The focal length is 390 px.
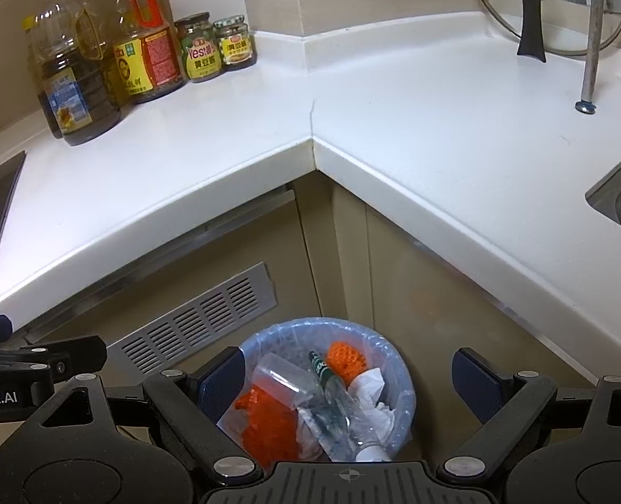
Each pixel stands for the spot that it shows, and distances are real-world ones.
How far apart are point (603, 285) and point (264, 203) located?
13.00 inches

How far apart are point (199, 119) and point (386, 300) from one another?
13.24 inches

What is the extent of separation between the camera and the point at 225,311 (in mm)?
476

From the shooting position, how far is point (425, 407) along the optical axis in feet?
1.588

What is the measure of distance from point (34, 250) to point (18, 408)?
30.2 centimetres

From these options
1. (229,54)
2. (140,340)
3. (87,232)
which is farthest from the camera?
(229,54)

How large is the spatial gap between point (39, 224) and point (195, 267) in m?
0.199

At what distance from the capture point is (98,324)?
0.387m

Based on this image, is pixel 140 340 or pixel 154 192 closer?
pixel 154 192

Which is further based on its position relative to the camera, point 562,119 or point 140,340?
point 140,340

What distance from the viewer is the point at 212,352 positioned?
501mm

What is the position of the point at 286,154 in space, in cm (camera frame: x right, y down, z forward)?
(-2.4, -9.5, 37.9)

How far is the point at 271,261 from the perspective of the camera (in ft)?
1.557

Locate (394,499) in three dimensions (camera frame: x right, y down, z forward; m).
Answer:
(0.011, 0.036, 0.049)

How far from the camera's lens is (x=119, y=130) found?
53.7 cm

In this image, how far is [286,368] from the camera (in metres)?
0.474

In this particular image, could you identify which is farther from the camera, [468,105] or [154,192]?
[468,105]

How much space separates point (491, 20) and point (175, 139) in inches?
26.27

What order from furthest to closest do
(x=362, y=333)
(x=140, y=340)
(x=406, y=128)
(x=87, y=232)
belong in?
1. (x=362, y=333)
2. (x=140, y=340)
3. (x=406, y=128)
4. (x=87, y=232)

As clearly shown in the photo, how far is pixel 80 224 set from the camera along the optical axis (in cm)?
34.9

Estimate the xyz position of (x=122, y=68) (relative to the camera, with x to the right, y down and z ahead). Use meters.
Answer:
(-0.331, -0.315, 0.576)

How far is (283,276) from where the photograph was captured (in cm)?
49.7

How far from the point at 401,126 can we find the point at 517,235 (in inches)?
7.41
